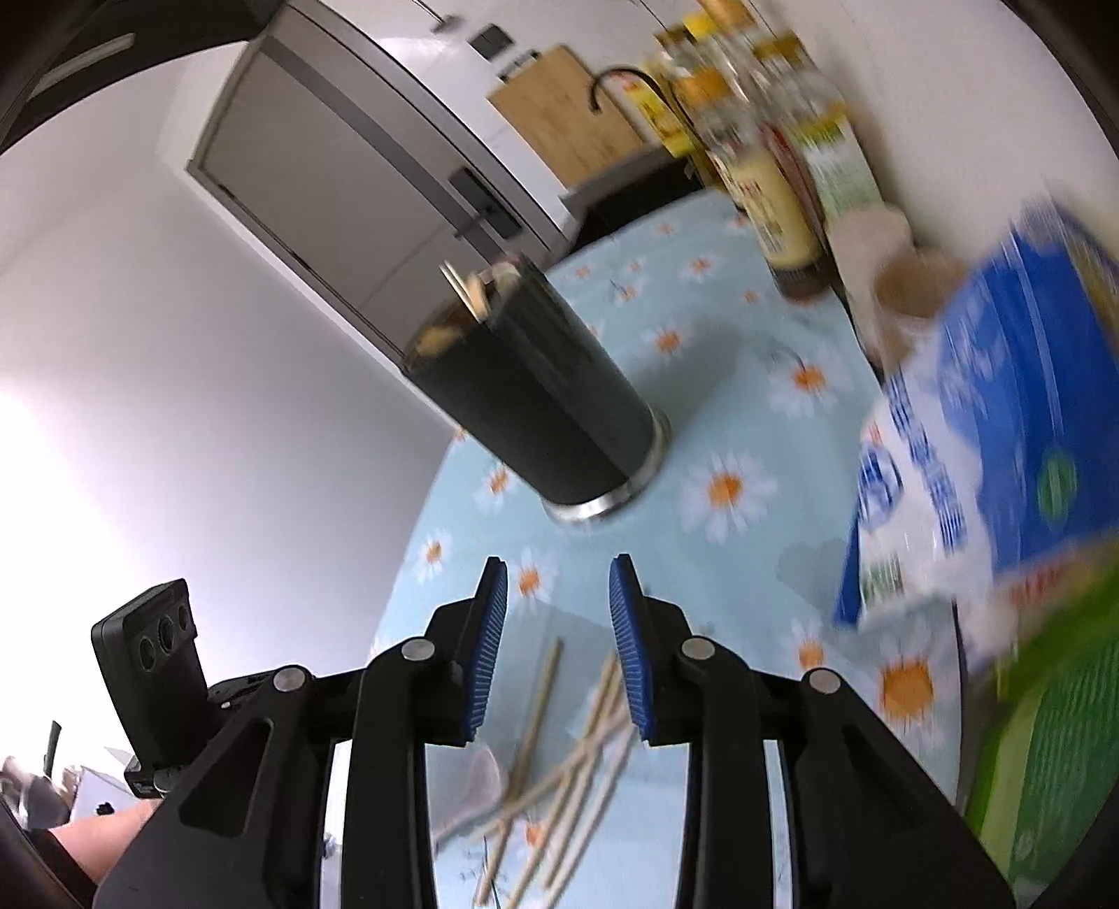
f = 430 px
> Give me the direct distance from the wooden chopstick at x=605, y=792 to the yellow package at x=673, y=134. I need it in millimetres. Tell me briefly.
roughly 1167 millimetres
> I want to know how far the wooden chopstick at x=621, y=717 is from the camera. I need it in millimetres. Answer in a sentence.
The camera is 199 millimetres from the wooden chopstick at x=621, y=717.
